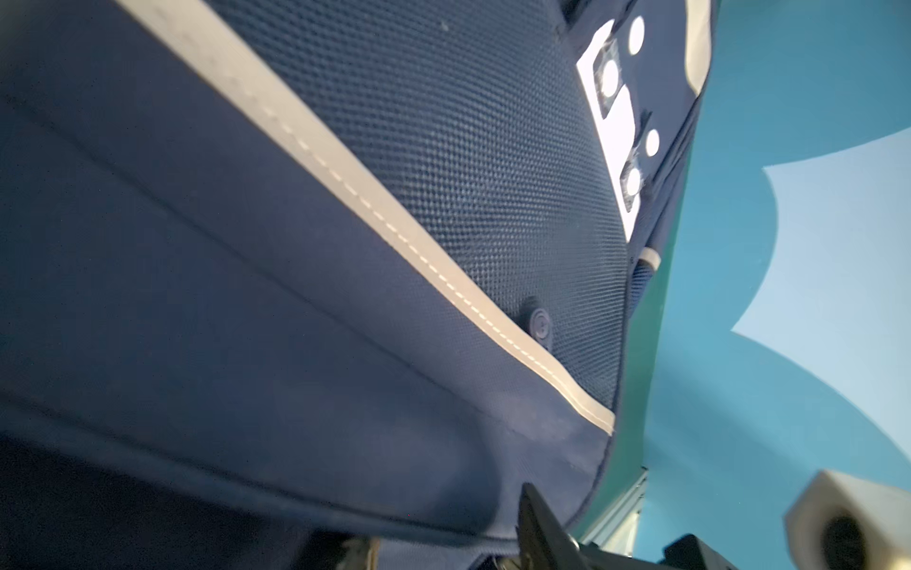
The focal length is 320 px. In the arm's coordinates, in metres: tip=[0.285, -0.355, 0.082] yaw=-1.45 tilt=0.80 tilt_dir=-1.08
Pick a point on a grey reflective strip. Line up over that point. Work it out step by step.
Grey reflective strip: at (181, 22)
Where the gripper would land: (452, 477)
Offset right in the picture ≈ -0.050 m
Offset up in the picture ≈ 0.094 m
Picture right, in the arm's axes = (cos(yaw), sin(yaw)) = (cos(-1.45), sin(-1.45)) = (0.121, -0.993)
Picture up, in the arm's axes = (-sin(yaw), cos(yaw)) = (0.993, 0.121)
Move = offset right × picture right + offset up × picture up = -0.050 × (0.121, -0.993) + 0.094 × (0.993, 0.121) = (0.087, 0.061) m
Goal = tip + move = (0.285, -0.355) + (0.087, 0.061) = (0.372, -0.294) m
Length of the move = √(0.087² + 0.061²) = 0.106 m
Lined up before moving (within 0.02 m)? 0.106 ≥ 0.02, so no
